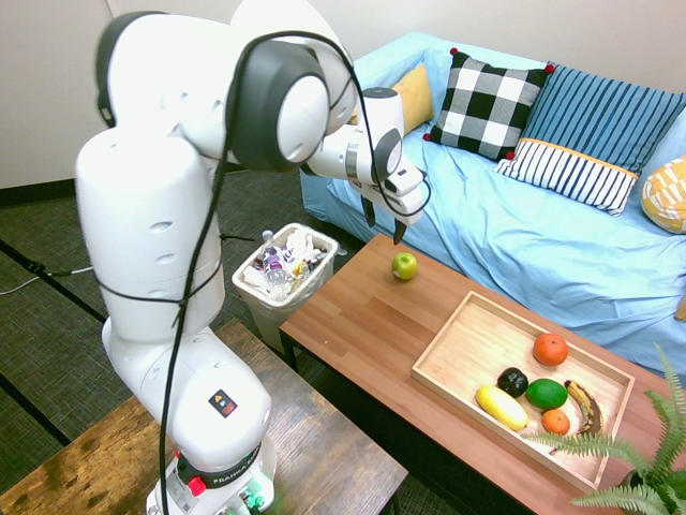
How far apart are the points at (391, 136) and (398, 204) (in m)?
0.176
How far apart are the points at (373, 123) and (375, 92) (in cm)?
6.9
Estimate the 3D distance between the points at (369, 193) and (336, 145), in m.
0.231
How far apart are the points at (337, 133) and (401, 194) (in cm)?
18.3
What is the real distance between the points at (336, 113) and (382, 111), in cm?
24.3
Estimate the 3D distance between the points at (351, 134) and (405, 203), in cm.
18.7
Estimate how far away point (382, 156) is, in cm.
71.5
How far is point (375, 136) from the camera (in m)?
0.717
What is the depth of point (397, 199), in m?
0.871
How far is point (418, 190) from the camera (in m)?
0.844
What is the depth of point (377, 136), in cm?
71.7
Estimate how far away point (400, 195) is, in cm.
83.5
